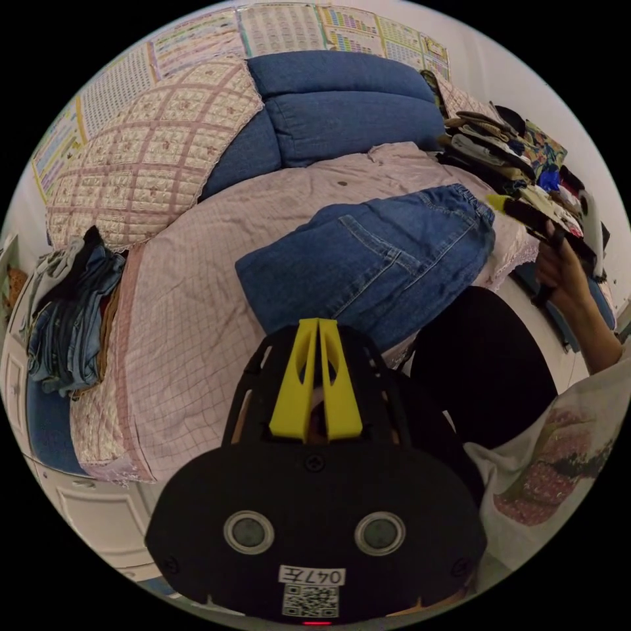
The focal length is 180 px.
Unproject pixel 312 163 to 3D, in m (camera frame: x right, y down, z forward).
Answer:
(-0.055, -1.263, 1.153)

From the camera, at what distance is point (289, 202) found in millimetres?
819

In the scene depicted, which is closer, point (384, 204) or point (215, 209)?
point (384, 204)

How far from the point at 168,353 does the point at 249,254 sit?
443 mm

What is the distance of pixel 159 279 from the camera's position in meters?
0.68

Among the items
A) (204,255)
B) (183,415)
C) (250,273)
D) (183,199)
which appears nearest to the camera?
(183,415)

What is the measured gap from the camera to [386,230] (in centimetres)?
57.2

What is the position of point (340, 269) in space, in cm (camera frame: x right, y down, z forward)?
(6.1, -15.4, 51.9)

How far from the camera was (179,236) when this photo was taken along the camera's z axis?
835mm

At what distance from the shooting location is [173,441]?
0.37 m

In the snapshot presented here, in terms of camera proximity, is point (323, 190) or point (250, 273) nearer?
point (250, 273)

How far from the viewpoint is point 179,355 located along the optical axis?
487 mm

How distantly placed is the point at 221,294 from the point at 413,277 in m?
0.61

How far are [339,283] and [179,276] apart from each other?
688mm

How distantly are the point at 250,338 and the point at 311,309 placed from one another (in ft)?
0.60

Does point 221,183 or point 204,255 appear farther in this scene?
point 221,183

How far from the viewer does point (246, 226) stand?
0.75m

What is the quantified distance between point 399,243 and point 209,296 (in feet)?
2.19

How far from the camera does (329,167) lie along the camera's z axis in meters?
1.03

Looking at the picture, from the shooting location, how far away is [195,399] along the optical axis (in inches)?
16.59

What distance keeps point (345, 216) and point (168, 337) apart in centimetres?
76.7

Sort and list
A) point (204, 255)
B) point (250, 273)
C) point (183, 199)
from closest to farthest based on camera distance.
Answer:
point (250, 273) < point (204, 255) < point (183, 199)

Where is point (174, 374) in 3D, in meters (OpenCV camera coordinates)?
(-0.451, 0.158, 0.459)
